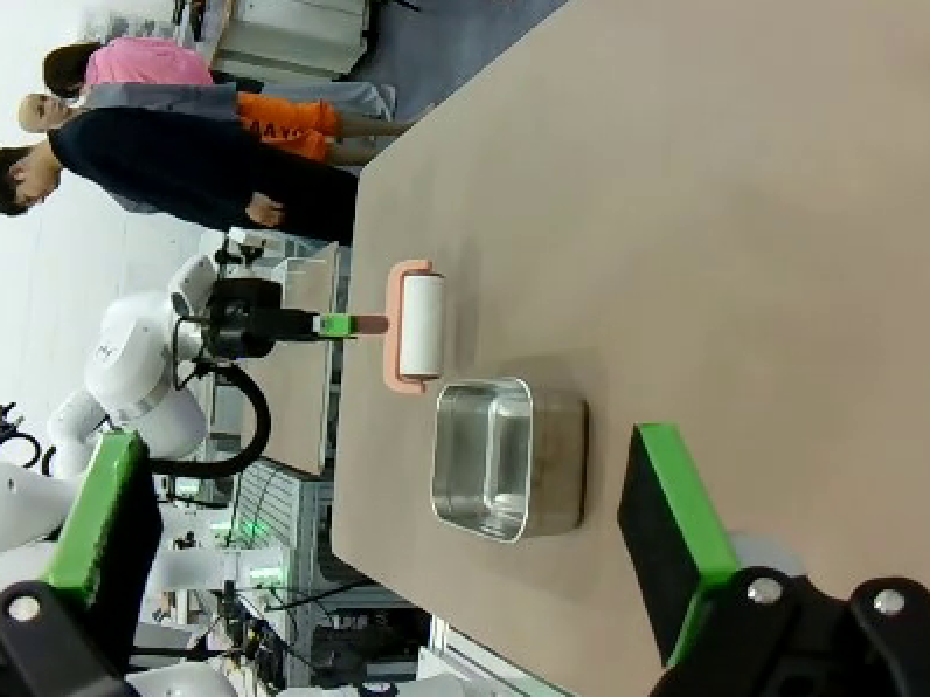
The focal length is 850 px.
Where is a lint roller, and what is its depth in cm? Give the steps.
Position in the image: (417, 291)
Edge pixels: (411, 394), (418, 261)
Size in pixels = sqrt((418 - 411)**2 + (394 - 261)**2) = 133 px
Actual size ~ 13.6 cm
Depth = focal length * actual size / size in pixels = 850 * 13.6 / 133 = 86.9 cm
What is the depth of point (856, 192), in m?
0.420
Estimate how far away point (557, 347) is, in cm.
69.7
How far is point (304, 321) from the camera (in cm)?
92.0
